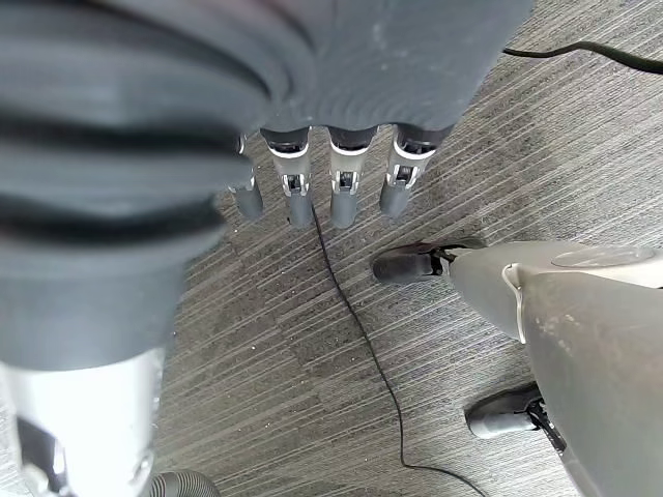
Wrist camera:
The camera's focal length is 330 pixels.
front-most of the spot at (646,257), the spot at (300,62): The spot at (300,62).
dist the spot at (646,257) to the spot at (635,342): 132 millimeters.
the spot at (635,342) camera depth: 134 millimeters.
